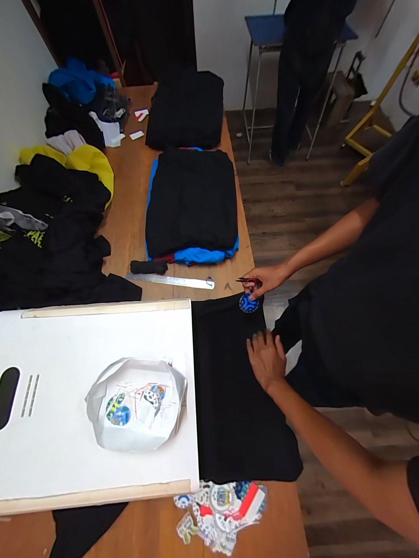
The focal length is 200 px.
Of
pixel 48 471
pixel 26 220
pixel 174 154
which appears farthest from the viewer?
pixel 174 154

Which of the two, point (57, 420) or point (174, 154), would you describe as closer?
point (57, 420)

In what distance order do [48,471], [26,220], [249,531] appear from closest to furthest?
[48,471], [249,531], [26,220]

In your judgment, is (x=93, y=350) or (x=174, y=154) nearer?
(x=93, y=350)

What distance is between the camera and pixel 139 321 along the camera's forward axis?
0.520 meters

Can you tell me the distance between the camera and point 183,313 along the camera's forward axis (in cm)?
52.8

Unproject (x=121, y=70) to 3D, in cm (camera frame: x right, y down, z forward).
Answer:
(-49.8, -117.7, 114.0)

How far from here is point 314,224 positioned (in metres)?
1.823

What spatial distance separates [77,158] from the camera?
2.725 feet

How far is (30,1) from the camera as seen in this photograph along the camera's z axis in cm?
89.8

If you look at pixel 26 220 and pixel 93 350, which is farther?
pixel 26 220

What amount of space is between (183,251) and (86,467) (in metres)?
0.593

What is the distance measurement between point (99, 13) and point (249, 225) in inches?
54.01

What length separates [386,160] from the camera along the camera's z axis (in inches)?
12.13

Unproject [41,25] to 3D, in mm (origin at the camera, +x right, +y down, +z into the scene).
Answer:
(-794, -1201, 958)

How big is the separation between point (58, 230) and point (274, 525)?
1043 mm

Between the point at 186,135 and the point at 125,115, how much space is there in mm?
421

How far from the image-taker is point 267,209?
1.816 metres

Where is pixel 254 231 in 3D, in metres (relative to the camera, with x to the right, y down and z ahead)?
(0.384, -0.404, 1.725)

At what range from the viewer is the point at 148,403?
1.456ft

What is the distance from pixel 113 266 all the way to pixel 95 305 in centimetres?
24.2

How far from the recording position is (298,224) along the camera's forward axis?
1808 millimetres

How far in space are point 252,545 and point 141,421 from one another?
0.404m
